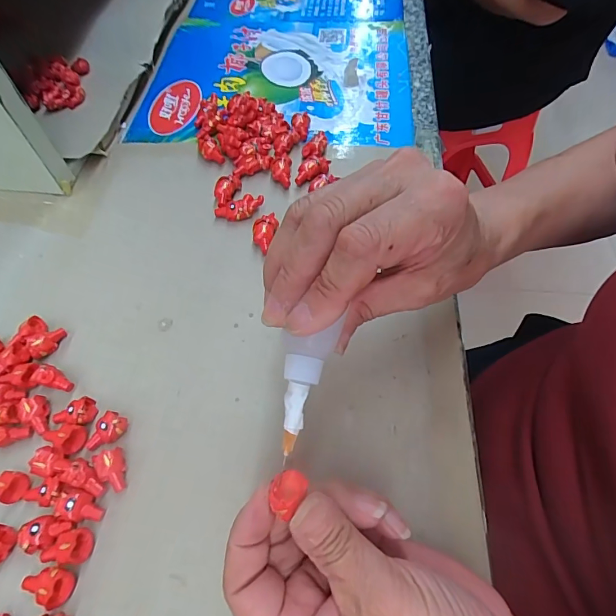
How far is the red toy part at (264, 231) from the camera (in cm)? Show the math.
Opposite edges: (273, 212), (258, 247)
Real size ≈ 3.1 cm
Size in the image = sqrt((273 - 258)^2 + (247 - 212)^2) = 38 px
Focal length ≈ 400 px
Distance from the camera = focal length * real size / size in the image = 400 * 3.1 / 38 = 32.6 cm
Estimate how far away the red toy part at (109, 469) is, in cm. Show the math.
Opposite edges: (116, 447), (116, 492)
Real size ≈ 2.7 cm
Size in the image = 492 - 447 = 45 px
Distance from the camera = focal length * real size / size in the image = 400 * 2.7 / 45 = 24.0 cm
